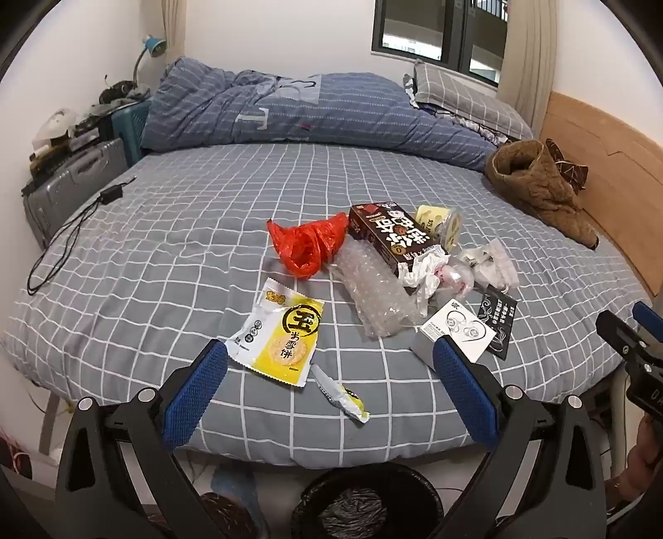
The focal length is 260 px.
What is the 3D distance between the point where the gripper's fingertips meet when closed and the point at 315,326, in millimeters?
145

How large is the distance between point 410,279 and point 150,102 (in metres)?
1.22

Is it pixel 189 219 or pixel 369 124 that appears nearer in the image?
pixel 189 219

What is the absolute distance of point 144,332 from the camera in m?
0.24

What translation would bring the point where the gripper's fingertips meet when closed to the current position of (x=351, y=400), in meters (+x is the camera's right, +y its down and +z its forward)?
(0.021, 0.085, 0.088)

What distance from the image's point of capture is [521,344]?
26.8cm

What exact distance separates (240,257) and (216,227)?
0.11m

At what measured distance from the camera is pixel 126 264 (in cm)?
31.3

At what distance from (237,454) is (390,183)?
0.67m

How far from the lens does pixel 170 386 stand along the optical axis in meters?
0.07

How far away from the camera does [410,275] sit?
0.995 feet

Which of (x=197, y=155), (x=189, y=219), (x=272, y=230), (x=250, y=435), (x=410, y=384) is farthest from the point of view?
(x=197, y=155)

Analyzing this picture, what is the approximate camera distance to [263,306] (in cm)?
27.6

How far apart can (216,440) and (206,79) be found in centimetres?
111.3

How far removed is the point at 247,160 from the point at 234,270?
0.54 m

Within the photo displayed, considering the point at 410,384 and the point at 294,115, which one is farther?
the point at 294,115

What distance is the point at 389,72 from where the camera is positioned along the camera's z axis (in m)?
0.97

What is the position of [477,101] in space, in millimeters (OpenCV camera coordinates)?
(663, -760, 799)

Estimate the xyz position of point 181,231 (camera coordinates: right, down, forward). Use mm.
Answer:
(-264, -73, 398)

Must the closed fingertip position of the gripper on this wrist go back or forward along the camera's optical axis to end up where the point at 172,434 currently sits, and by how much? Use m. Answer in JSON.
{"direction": "back", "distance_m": 0.077}

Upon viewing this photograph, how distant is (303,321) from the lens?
0.28 metres

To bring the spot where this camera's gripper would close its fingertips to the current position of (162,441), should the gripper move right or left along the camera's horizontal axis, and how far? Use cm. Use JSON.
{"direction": "left", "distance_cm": 4.3}

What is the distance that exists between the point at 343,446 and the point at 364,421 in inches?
1.34

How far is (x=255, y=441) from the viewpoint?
20.3cm

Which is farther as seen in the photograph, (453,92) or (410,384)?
(453,92)

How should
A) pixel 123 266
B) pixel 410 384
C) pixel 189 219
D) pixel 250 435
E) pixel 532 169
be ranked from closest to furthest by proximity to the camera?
pixel 250 435 → pixel 410 384 → pixel 123 266 → pixel 189 219 → pixel 532 169

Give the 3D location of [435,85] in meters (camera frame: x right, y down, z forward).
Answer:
(0.443, -0.780, 0.783)
